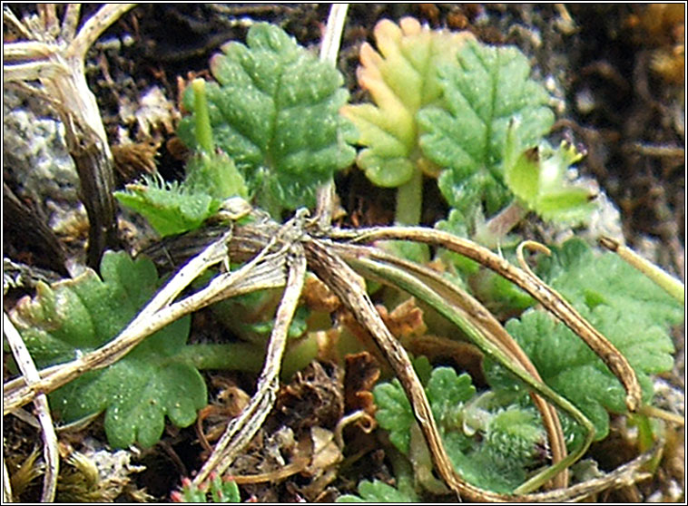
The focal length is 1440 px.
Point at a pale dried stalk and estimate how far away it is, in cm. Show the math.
Location: (520, 281)
Edges: (332, 232), (640, 390)
Span in the image = √((640 - 332)² + (390 - 232)²) = 346 px
True span ≈ 2.3 cm
Distance = focal length · true span / span in the image = 1440 · 2.3 / 346 = 9.6 cm
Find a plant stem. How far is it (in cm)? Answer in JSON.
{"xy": [225, 356], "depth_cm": 9.7}
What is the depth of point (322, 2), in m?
0.111
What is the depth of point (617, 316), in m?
0.098
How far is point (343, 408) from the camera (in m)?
0.098
